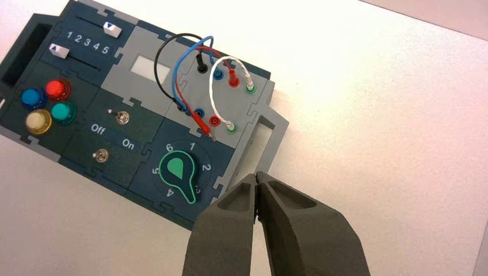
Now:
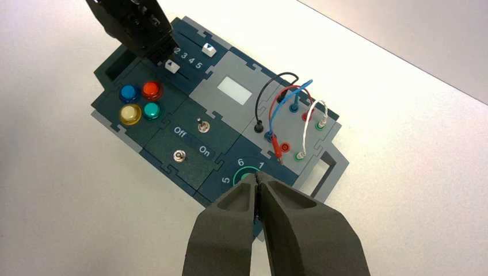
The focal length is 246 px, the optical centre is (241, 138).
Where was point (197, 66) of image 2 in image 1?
[104, 51]
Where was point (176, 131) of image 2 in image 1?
[93, 129]
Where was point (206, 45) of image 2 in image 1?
[106, 24]
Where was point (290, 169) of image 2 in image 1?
[225, 144]
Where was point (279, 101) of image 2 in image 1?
[201, 71]
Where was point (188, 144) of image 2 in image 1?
[109, 140]
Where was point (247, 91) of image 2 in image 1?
[165, 67]
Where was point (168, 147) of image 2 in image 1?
[89, 149]
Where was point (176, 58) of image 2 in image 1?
[79, 48]
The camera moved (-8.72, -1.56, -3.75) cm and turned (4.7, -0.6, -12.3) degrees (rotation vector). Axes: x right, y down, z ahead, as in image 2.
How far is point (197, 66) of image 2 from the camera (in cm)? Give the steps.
In image 1: (104, 51)
Lens distortion: small
With the camera's turn undone = (104, 51) rotated by (-4.7, 0.6, 12.3) degrees = (130, 48)
Shift in x = 130 - 197 = -67 px
Pixels from centre = 130 - 241 = -111 px
Depth = (focal length * move right - pixels from centre * move ahead) / shift = (246 * (-8.72) - (-111) * (-3.75)) / (-67) = (-2145.12 - 416.25) / (-67) = -2561.37 / (-67) = 38.2 cm
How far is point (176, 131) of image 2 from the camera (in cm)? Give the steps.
In image 1: (93, 129)
Lens distortion: small
With the camera's turn undone = (93, 129) rotated by (-4.7, 0.6, 12.3) degrees = (100, 118)
Shift in x = 100 - 176 = -76 px
Pixels from centre = 100 - 241 = -141 px
Depth = (focal length * move right - pixels from centre * move ahead) / shift = (246 * (-8.72) - (-141) * (-3.75)) / (-76) = (-2145.12 - 528.75) / (-76) = -2673.87 / (-76) = 35.2 cm
